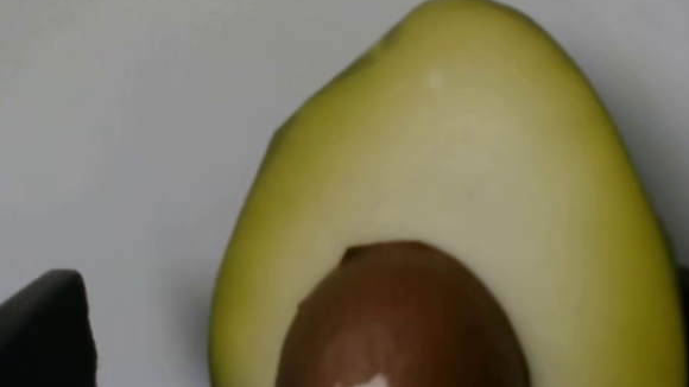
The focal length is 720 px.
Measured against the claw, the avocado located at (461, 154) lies right.
